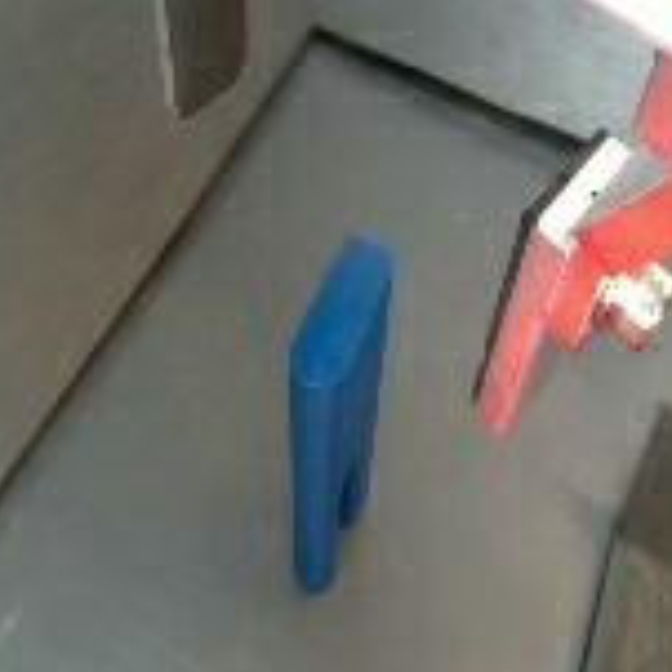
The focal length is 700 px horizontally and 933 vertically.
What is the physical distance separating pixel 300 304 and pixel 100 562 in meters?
0.117

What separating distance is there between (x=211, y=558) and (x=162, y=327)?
0.085 meters

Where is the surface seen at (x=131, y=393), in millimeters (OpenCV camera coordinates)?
(-85, 18, 284)

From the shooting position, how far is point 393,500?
0.878ft

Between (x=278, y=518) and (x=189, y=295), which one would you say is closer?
(x=278, y=518)

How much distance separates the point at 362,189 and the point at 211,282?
83 mm

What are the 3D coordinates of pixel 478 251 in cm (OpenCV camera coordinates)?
(6.5, -2.9, 32.7)

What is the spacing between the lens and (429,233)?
0.330 m

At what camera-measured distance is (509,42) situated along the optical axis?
0.355 meters

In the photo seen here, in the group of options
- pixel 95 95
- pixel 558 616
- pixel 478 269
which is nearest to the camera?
pixel 558 616

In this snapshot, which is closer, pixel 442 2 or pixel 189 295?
pixel 189 295

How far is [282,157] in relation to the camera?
1.149 feet

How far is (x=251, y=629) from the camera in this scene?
24.2 cm

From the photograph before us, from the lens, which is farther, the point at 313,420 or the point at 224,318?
the point at 224,318

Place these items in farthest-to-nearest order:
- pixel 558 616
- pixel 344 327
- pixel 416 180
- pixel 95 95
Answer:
pixel 416 180 > pixel 95 95 > pixel 558 616 > pixel 344 327

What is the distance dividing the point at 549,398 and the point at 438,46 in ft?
0.509

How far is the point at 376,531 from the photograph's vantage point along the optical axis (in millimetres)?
261

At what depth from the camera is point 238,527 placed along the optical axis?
259mm

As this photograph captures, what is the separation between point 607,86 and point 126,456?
25.7cm

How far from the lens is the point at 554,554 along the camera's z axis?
0.260 meters

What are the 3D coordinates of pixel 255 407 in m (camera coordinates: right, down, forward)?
(-0.033, 0.022, 0.284)

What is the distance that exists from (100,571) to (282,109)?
0.665ft

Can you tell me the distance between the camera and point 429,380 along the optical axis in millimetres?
293
